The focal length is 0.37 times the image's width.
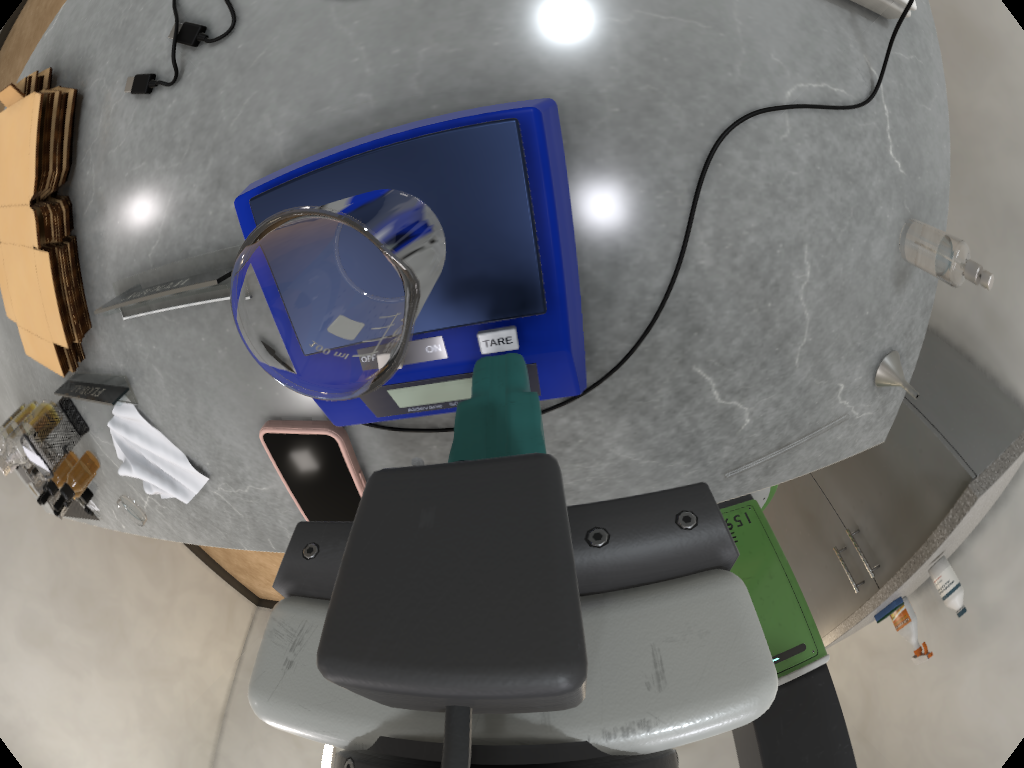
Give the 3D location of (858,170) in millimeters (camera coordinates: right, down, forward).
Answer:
(238, -146, 147)

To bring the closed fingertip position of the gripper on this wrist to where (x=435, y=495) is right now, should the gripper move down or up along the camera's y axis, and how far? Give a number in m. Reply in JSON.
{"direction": "down", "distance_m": 0.016}

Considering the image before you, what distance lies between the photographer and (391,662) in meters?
0.03

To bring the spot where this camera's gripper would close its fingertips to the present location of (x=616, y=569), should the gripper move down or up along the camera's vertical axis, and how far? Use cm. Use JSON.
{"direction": "down", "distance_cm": 3.3}

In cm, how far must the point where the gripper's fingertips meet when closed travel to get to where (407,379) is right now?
6.0

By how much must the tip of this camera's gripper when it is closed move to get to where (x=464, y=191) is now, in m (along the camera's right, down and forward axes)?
(-0.015, -0.074, -0.028)

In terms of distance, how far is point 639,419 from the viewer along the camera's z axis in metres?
0.26

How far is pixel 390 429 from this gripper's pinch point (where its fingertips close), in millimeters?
132

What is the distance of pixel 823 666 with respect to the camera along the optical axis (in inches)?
14.02

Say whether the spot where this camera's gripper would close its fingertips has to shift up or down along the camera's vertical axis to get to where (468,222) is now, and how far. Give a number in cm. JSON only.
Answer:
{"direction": "up", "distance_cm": 6.3}

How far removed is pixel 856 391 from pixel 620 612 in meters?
0.37

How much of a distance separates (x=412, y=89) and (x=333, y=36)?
6.0 centimetres

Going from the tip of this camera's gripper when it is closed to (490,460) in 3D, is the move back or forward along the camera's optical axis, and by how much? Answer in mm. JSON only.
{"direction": "back", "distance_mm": 102}

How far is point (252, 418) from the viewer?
254 mm

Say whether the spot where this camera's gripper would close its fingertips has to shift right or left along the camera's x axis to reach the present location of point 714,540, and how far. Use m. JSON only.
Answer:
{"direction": "right", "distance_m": 0.041}

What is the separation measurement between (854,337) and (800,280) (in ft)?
0.32

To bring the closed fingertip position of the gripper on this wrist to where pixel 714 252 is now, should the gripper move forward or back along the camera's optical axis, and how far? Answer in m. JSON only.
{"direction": "forward", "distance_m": 0.032}

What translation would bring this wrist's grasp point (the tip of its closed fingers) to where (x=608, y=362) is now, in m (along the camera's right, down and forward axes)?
(0.064, -0.013, 0.073)

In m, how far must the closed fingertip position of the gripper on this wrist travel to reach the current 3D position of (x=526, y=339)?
0.03

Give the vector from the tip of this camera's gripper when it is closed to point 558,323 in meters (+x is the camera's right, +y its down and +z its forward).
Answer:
(0.025, -0.028, 0.013)
